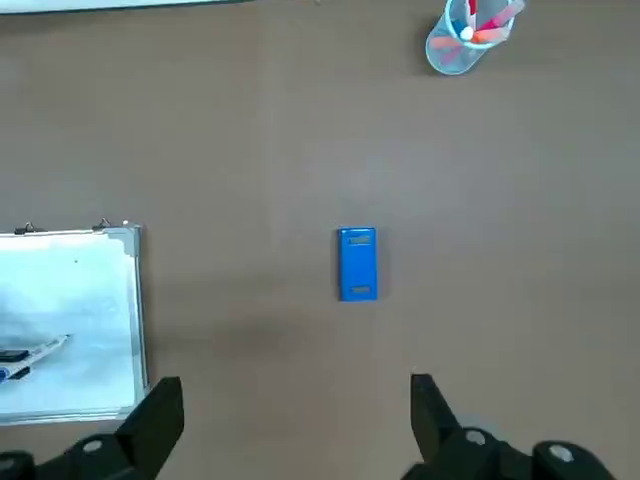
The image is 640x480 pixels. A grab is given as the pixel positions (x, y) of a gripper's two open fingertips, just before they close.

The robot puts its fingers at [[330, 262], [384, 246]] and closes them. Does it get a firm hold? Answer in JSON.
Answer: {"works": true}

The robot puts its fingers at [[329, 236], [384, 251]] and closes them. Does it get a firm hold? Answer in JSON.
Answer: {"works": true}

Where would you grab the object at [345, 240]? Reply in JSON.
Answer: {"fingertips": [[333, 264], [381, 262]]}

